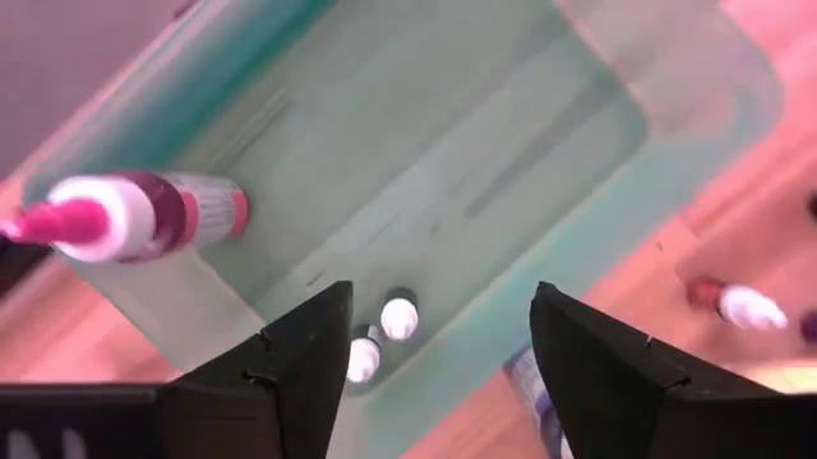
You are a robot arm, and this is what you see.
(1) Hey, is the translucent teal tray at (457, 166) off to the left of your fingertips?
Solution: No.
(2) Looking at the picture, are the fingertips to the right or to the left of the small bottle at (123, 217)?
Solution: Right.
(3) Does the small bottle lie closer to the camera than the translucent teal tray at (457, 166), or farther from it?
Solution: Closer.
